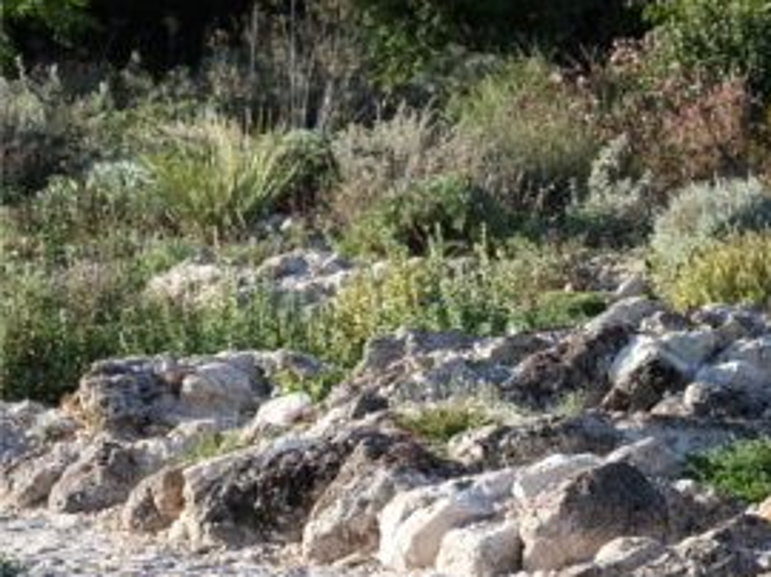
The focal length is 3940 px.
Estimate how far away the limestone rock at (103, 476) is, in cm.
1533.6
